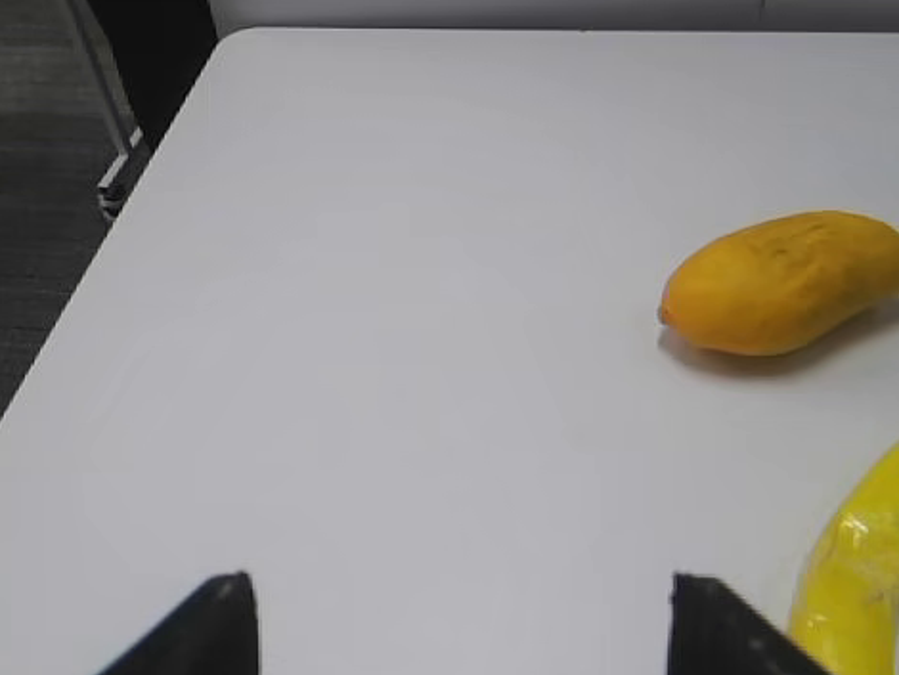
Question: open gripper how much for the orange-yellow oval fruit at (773, 285) in inches? No need to be exact. Leave out the unit.
Answer: 2

Question: real length of the orange-yellow oval fruit at (773, 285) in inches? No need to be exact. Leave out the unit.
Answer: 4

Question: Let me know the depth of the orange-yellow oval fruit at (773, 285). Give it in inches. No need to be exact. Leave out the unit.
Answer: 16

Question: Please tell me the depth of the banana at (867, 553) as seen from the camera. Give it in inches. No need to be exact. Leave out the unit.
Answer: 13

Question: What's the 3D distance the orange-yellow oval fruit at (773, 285) to the banana at (867, 553) in inches? No need to be exact. Leave out the unit.
Answer: 5

